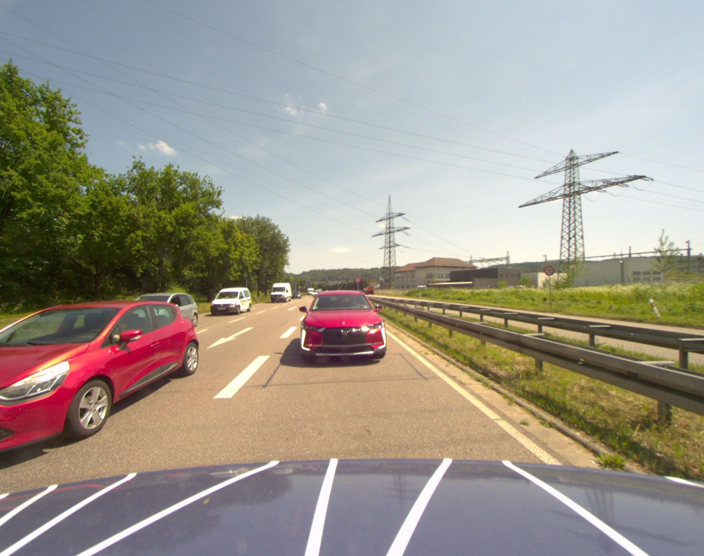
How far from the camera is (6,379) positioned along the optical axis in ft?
10.1

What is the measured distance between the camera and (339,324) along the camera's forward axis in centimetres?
709

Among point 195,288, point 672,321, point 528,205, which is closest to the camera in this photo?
point 672,321

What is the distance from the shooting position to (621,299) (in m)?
25.9

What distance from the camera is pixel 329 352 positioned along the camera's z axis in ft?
21.5

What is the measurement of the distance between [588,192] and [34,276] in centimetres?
7015

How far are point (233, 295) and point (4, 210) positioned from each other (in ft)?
45.3

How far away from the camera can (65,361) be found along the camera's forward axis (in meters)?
3.50

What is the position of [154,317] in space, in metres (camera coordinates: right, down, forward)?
(-3.25, 0.64, 5.29)

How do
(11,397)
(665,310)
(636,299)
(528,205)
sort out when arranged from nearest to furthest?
(11,397) < (665,310) < (636,299) < (528,205)

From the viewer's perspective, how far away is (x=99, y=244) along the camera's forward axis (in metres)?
22.3

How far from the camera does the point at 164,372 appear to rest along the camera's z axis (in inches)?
200

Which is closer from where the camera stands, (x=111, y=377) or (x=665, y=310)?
(x=111, y=377)

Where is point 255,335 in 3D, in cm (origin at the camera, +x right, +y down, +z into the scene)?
(-367, 214, 1229)

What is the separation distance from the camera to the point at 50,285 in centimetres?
2445

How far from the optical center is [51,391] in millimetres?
3134

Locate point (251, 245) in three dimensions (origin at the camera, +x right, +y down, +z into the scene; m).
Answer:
(-13.29, -4.13, 43.26)

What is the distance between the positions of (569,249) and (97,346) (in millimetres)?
67212

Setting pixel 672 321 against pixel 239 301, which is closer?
pixel 672 321

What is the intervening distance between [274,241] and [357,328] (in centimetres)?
4851

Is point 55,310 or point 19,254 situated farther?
point 55,310

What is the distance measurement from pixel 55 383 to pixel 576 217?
66023 mm

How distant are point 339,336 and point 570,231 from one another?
208 feet
